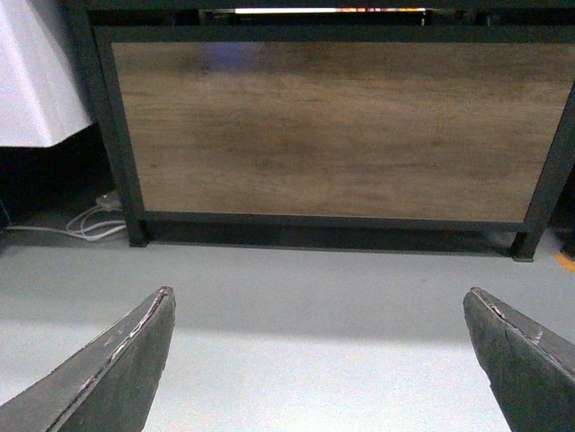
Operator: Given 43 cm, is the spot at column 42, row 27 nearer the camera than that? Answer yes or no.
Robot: No.
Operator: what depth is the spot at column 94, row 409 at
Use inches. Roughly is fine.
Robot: The spot at column 94, row 409 appears at a camera distance of 3 in.
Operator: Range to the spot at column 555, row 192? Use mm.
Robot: The distance between the lens and the spot at column 555, row 192 is 843 mm.
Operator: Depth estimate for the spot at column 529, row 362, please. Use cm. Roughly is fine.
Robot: In this image, the depth of the spot at column 529, row 362 is roughly 8 cm.
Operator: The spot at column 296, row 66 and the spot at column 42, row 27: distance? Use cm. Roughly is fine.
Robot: The spot at column 296, row 66 and the spot at column 42, row 27 are 52 cm apart.
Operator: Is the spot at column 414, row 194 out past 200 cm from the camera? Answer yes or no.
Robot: No.
